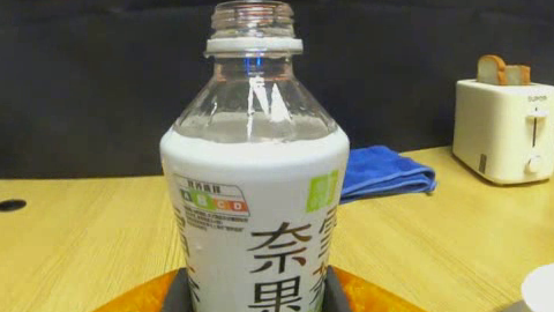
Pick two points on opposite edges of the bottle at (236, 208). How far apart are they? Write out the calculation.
Physical size ≈ 4.9 cm
Opposite edges: (171, 199), (334, 222)
Size in pixels = √((334 - 171)² + (222 - 199)²) = 165 px
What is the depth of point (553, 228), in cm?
31.9
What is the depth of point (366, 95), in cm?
64.8
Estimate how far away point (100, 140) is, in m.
0.593
